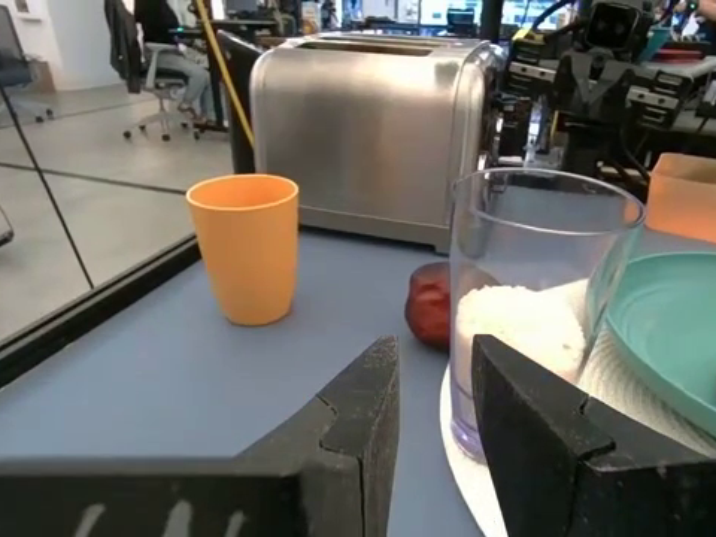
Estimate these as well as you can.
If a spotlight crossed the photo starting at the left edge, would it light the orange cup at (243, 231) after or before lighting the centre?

before

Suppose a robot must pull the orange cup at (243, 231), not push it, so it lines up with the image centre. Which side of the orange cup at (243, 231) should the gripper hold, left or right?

right

